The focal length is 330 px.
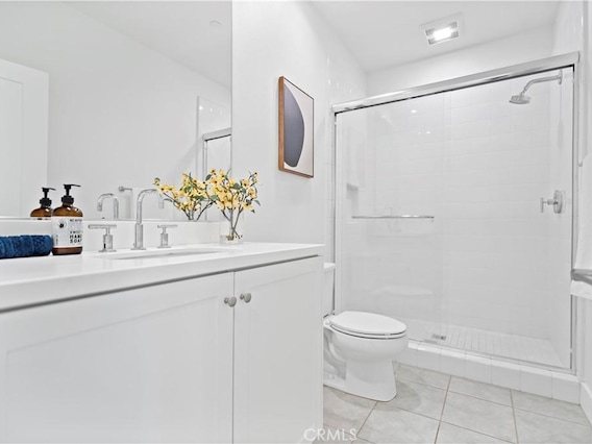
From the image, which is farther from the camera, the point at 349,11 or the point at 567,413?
the point at 349,11

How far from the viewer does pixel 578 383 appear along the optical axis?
1.70 meters

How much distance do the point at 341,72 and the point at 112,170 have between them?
7.16ft

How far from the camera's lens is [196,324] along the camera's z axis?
0.81m

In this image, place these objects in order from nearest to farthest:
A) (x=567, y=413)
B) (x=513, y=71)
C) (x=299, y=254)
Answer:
1. (x=299, y=254)
2. (x=567, y=413)
3. (x=513, y=71)

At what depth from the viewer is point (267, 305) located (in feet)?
3.44

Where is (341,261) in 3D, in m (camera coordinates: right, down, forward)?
(0.37, 0.32, 2.65)

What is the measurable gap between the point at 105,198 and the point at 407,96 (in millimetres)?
2116

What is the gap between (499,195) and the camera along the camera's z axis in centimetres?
253

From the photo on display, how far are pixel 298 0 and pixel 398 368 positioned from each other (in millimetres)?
2539

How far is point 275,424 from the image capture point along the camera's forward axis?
43.1 inches

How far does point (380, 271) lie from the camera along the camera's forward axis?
9.03ft

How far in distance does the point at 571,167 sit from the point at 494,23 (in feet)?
4.42

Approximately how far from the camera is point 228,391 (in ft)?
2.93

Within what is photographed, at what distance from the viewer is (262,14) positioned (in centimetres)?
184

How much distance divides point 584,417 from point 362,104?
2.32 metres

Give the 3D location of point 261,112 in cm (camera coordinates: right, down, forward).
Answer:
(-19, -61, 183)

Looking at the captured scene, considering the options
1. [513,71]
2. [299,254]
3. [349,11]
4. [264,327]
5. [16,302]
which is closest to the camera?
[16,302]

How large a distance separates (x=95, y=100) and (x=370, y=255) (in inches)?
86.8

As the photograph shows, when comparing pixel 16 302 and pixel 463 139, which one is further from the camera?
pixel 463 139

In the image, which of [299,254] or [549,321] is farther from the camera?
[549,321]

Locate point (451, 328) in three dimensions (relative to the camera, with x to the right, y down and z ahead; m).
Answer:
(1.23, 0.84, 2.54)

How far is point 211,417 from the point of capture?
33.1 inches
